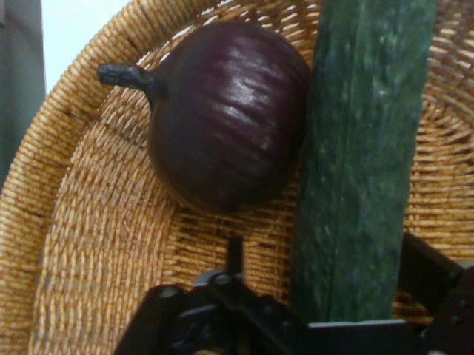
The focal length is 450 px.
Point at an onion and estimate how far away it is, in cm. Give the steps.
Location: (226, 95)
Edges: (189, 34), (253, 206)
Size in pixels = √((253 - 189)² + (206 - 34)²) = 184 px
Actual size ≈ 7.2 cm
Distance = focal length · actual size / size in pixels = 450 · 7.2 / 184 = 17.6 cm
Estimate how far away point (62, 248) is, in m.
0.205
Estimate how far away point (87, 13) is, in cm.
28.0
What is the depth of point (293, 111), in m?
0.166
